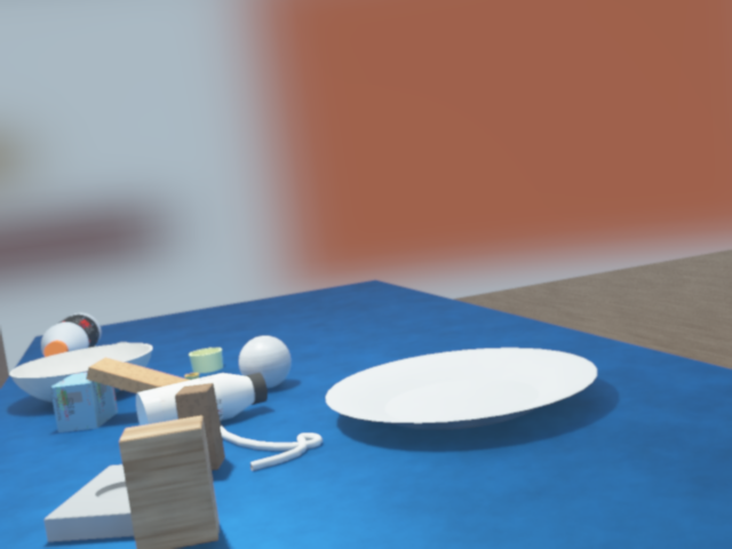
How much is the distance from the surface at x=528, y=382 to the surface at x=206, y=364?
around 17.2 inches
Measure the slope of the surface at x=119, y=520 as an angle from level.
around 90°
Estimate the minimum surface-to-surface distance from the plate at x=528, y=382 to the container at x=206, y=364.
around 10.9 inches
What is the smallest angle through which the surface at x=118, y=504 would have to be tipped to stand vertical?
around 90°
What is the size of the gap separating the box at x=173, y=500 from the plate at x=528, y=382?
around 6.2 inches
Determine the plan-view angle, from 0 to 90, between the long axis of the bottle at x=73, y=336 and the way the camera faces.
around 7°
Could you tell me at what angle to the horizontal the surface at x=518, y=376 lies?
around 15°
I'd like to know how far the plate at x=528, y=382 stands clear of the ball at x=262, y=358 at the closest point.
around 4.0 inches
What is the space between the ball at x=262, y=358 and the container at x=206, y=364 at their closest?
around 4.8 inches
